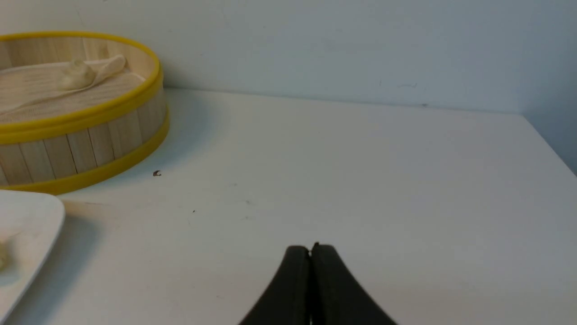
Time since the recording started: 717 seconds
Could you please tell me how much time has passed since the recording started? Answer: 717 seconds have passed since the recording started.
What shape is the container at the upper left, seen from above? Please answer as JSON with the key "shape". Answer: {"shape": "round"}
Give me the depth of the plate near (27, 225). Answer: 32 cm
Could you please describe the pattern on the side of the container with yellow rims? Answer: Vertical, wood-like strips
Where along the depth axis is the spot at (515, 156), counting from the camera? Answer: 44 cm
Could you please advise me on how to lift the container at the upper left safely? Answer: Support it on both sides and keep it level so that what's on top doesn't slide off.
